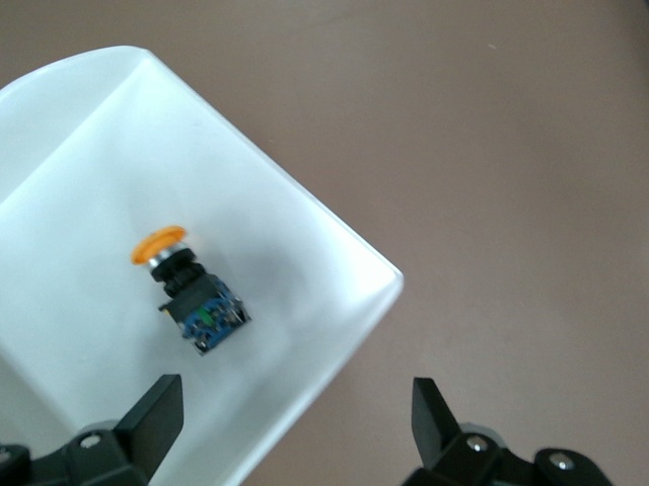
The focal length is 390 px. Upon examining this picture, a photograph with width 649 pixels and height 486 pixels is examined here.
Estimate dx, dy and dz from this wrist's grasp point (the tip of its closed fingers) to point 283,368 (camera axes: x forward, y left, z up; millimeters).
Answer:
(98, 18, -23)

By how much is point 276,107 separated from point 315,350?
0.345m

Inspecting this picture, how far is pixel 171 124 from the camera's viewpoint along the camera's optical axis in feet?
0.939

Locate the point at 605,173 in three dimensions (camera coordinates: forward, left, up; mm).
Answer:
(460, -330, 84)

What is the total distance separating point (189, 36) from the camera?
1.702ft

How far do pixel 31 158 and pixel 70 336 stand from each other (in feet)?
0.427

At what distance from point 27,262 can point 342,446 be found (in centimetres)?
35.8

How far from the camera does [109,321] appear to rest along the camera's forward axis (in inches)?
10.65

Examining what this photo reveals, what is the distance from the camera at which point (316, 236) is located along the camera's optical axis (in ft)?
0.890

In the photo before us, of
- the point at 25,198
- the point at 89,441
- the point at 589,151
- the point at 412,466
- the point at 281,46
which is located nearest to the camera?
the point at 89,441

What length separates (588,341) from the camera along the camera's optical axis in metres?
0.439

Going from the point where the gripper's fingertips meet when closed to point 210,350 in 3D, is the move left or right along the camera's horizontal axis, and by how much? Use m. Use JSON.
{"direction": "left", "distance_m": 0.060}

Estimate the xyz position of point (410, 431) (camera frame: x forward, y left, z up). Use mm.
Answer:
(441, -94, -212)

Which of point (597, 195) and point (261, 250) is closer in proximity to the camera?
point (261, 250)

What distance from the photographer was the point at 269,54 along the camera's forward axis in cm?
50.7

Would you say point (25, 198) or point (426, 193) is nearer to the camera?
point (25, 198)

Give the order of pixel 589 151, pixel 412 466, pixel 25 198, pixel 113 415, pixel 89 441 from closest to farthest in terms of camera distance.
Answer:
pixel 89 441 → pixel 113 415 → pixel 25 198 → pixel 412 466 → pixel 589 151

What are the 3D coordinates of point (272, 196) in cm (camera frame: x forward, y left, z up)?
(27.6, 3.8, 3.4)

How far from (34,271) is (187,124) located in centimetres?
15.2

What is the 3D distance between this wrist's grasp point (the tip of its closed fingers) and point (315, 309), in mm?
104

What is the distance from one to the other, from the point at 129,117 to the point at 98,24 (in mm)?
359

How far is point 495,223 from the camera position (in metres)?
0.463

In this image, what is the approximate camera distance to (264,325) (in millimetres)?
266

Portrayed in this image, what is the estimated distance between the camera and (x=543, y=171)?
46.6cm

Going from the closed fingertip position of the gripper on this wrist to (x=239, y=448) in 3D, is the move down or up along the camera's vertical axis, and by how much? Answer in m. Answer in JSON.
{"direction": "down", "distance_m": 0.068}

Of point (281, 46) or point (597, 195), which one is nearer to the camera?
point (597, 195)

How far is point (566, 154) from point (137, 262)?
18.80 inches
